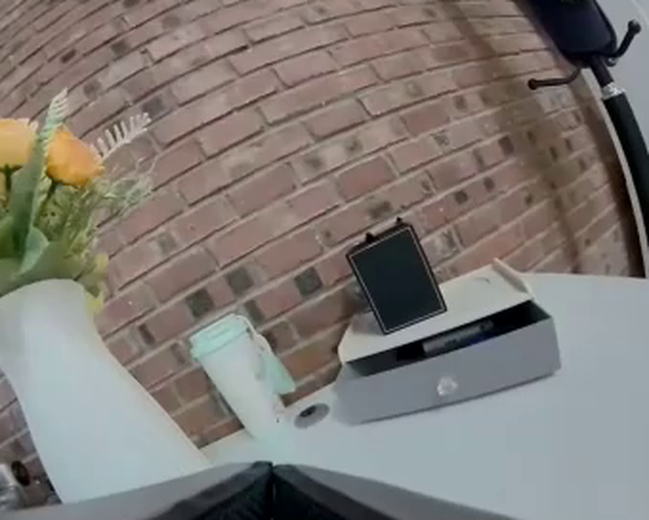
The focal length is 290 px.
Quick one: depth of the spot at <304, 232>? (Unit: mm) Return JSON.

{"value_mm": 505}

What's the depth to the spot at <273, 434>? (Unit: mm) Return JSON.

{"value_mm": 370}

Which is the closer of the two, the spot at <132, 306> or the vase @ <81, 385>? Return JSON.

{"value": "vase @ <81, 385>"}

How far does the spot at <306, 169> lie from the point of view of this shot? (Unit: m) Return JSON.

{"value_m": 0.515}

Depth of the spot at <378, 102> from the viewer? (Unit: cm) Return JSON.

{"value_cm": 56.0}

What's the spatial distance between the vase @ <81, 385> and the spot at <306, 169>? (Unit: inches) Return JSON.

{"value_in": 18.7}

